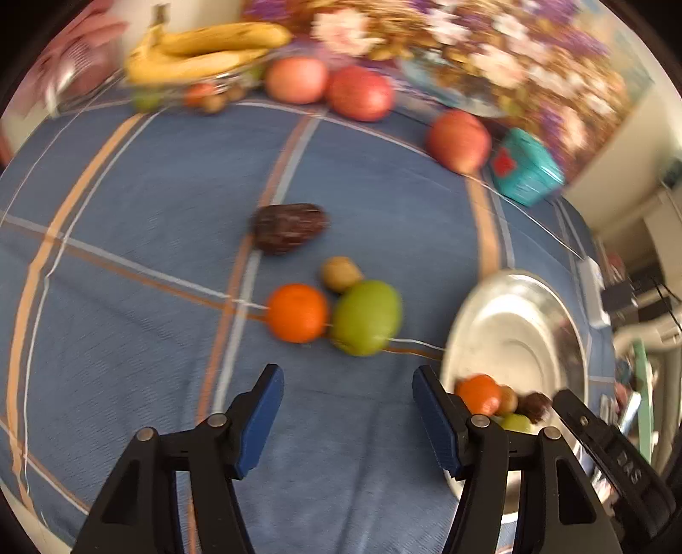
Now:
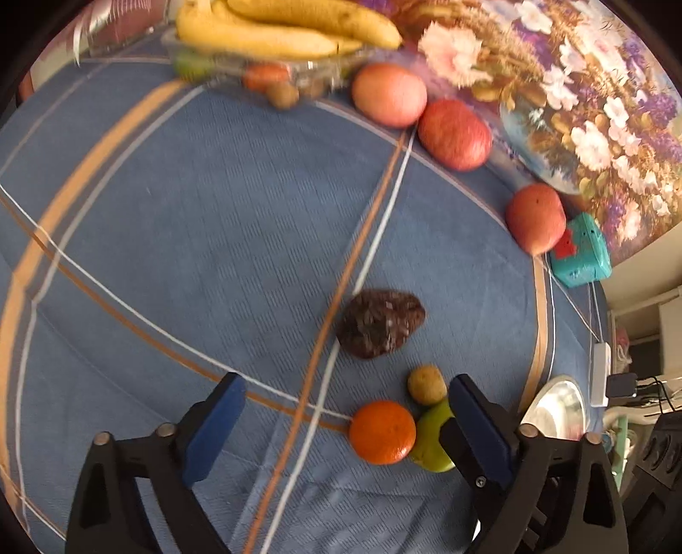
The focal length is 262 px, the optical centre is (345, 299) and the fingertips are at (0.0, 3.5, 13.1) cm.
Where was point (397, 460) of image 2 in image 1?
[309, 335]
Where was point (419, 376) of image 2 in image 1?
[327, 264]
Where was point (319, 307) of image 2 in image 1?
[241, 228]
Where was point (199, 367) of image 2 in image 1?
[157, 284]
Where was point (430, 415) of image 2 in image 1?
[346, 297]
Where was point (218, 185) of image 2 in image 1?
[170, 171]
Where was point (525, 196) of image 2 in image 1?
[438, 124]
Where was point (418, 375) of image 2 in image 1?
[327, 262]
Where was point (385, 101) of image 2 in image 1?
[290, 85]
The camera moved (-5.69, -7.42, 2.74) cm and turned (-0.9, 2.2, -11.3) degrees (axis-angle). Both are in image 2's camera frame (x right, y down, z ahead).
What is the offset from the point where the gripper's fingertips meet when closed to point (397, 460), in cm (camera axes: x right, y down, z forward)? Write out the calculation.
Match in image 1: (309, 335)
Lens distortion: too large to triangulate
Depth by eye ≈ 12.1 cm
Right of the camera ≈ 2.8 cm
Down from the camera ≈ 8.7 cm
Offset = (right, down, depth) − fingertips = (2.8, 8.7, 12.1) − (0.0, 3.5, 13.1) = (2.8, 5.2, -1.0) cm
Would closing now pinch that exact spot? no
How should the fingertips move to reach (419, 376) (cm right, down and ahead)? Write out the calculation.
Match in image 1: (327, 264)
Lens distortion: small
With the camera's turn undone = (327, 264) rotated by (0.9, -2.2, 11.3) degrees = (325, 256)
Parallax in y = 256 − 376 = -120 px
Pixels from centre = 256 − 299 = -43 px
Depth = (focal length × move down − pixels from centre × move ahead) / parallax = (262 × (-7.42) − (-43) × 2.74) / (-120) = (-1944.04 − (-117.82)) / (-120) = -1826.22 / (-120) = 15.2 cm
Right of the camera ≈ 4.6 cm
Down from the camera ≈ 4.8 cm
Offset = (right, down, depth) − fingertips = (4.6, 4.8, 15.2) − (0.0, 3.5, 13.1) = (4.6, 1.3, 2.1) cm
Would closing now pinch that exact spot? no
